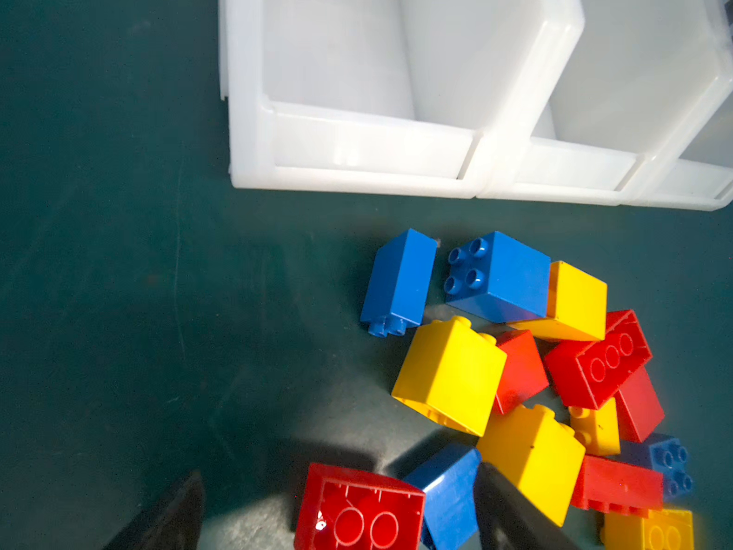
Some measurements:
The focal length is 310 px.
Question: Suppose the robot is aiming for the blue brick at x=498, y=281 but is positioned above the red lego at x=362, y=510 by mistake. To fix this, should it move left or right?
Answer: right

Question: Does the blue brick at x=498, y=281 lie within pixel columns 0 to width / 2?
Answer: no

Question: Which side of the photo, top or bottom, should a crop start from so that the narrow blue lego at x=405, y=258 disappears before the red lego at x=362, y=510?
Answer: top

